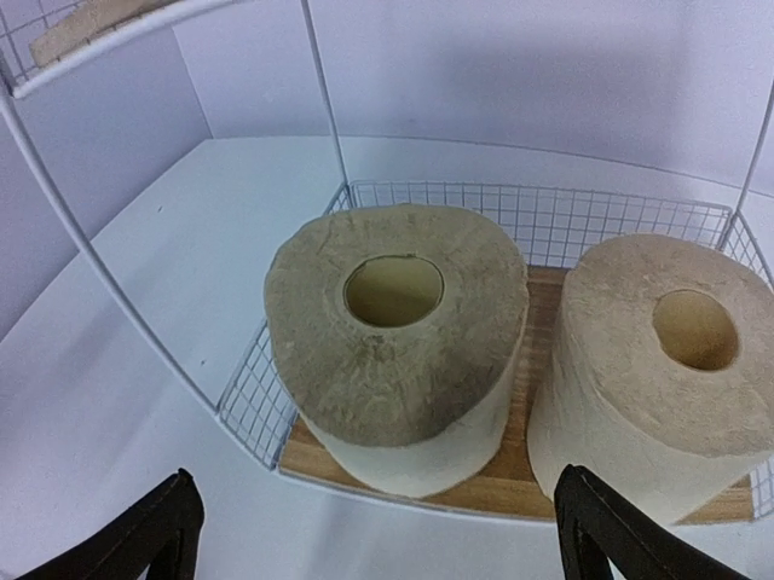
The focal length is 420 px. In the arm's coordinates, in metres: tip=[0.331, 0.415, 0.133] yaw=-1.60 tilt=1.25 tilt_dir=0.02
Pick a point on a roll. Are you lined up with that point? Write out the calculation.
Roll: at (396, 305)
Where the gripper would land if lowered straight down: (419, 564)
Offset right in the image: about 0.005 m (as if seen from straight overhead; perspective puts the point's pixel left of the landing spot)
Offset up in the image: about 0.093 m
Image right, in the arm's axes = (cos(yaw), sin(yaw)) = (cos(-1.60), sin(-1.60)) = (-0.029, -1.000)
Image up, in the arm's axes = (-sin(yaw), cos(yaw)) = (1.000, -0.029)
Move = offset right * image right + offset up * image up = 0.005 * (-0.029, -1.000) + 0.093 * (1.000, -0.029) = (0.093, -0.008) m
Goal = tip + move = (0.331, 0.415) + (0.093, -0.008) = (0.424, 0.407) m
Length of the move = sqrt(0.093^2 + (-0.008)^2) = 0.093 m
Lined up (within 0.02 m)? 0.093 >= 0.02, so no
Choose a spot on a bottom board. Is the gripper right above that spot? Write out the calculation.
Bottom board: at (503, 492)
Where the gripper would land if lowered straight down: (419, 564)
Offset right in the image: about 0.049 m
Offset up in the image: about 0.033 m
Image right, in the arm's axes = (cos(yaw), sin(yaw)) = (cos(-1.60), sin(-1.60)) = (-0.029, -1.000)
Image up, in the arm's axes = (-sin(yaw), cos(yaw)) = (1.000, -0.029)
Move = offset right * image right + offset up * image up = 0.049 * (-0.029, -1.000) + 0.033 * (1.000, -0.029) = (0.032, -0.050) m
Goal = tip + move = (0.331, 0.415) + (0.032, -0.050) = (0.363, 0.365) m
Length of the move = sqrt(0.032^2 + (-0.050)^2) = 0.059 m
Lined up (within 0.02 m)? 0.059 >= 0.02, so no
